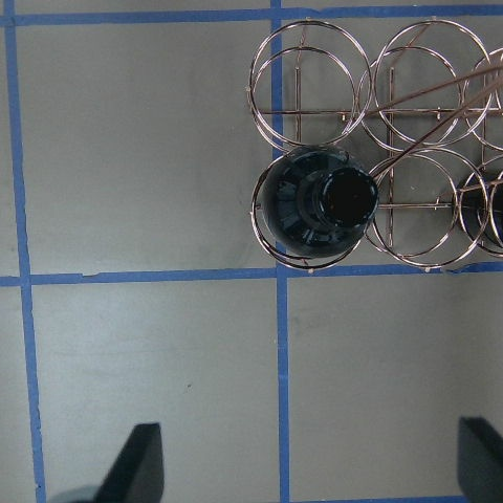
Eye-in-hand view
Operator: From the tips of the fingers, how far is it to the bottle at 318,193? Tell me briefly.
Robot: The gap between the jaw tips and the bottle at 318,193 is about 97 mm.
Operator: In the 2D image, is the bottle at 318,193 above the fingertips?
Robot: Yes.
